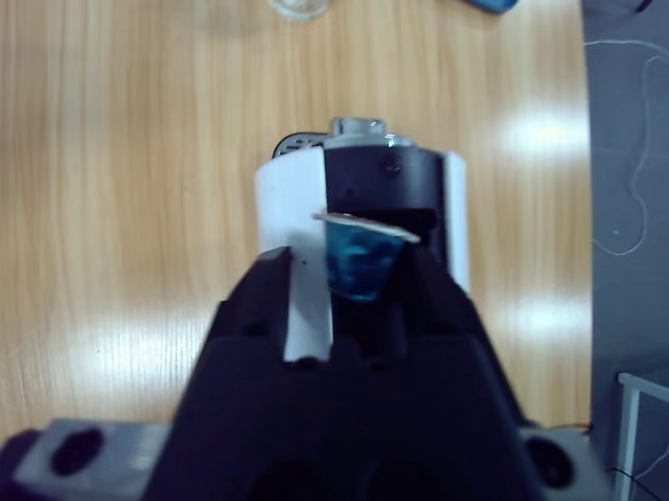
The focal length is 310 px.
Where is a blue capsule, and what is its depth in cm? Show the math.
Pixel: (358, 261)
Endpoints: (348, 300), (368, 221)
Apparent span = √((368 − 348)² + (300 − 221)²) = 81 px
True span ≈ 3.0 cm
Distance = focal length × true span ÷ apparent span = 310 × 3.0 ÷ 81 = 11.5 cm
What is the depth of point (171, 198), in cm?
29.6
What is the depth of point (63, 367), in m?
0.28
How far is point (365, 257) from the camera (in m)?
0.11
